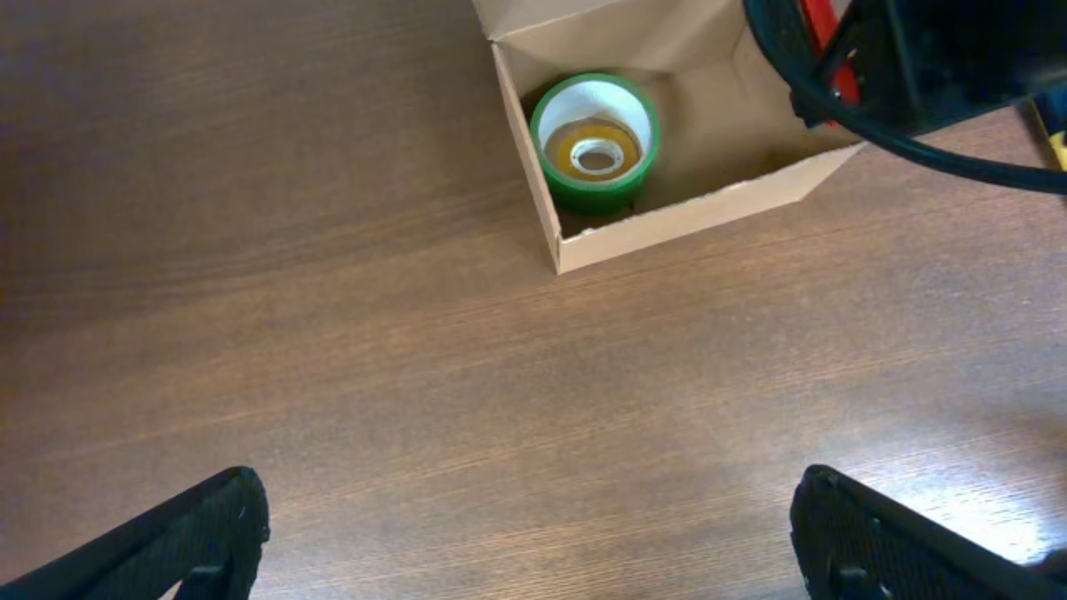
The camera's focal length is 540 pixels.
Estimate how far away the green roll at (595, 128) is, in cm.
38.2
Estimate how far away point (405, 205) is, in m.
0.43
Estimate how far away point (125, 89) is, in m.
0.47
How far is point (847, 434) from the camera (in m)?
0.38
